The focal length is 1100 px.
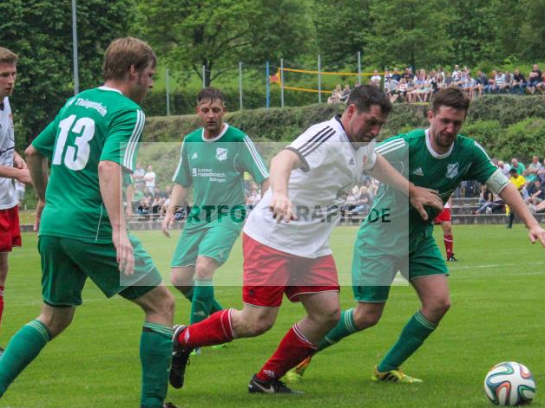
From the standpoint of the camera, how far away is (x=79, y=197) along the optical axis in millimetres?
6566

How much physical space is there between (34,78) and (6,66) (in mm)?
51235

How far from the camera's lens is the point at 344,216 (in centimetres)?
2837

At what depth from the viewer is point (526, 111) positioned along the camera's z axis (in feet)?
150

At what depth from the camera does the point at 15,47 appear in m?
59.2

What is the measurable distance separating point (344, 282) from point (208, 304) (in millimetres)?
6629

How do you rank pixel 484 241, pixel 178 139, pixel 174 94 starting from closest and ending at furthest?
pixel 484 241 < pixel 178 139 < pixel 174 94

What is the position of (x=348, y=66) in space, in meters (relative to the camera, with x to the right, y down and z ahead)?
(4.65, -8.46, 67.49)

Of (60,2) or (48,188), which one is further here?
(60,2)

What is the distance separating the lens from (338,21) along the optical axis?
74.5 m

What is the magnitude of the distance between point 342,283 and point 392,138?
27.6 ft

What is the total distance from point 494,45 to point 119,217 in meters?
69.2

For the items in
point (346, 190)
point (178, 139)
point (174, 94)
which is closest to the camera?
point (346, 190)

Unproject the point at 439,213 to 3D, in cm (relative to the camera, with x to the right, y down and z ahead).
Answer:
(123, 7, 808)

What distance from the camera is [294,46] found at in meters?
78.1

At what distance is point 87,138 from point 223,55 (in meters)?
69.9

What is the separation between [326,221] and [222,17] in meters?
67.0

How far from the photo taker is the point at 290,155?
7051 millimetres

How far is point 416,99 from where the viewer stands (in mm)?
50628

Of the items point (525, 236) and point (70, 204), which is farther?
point (525, 236)

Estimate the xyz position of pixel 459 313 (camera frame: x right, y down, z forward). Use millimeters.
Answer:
(2137, 1249, 12560)

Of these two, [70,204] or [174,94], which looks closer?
[70,204]

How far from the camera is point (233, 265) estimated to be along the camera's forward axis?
1757 cm
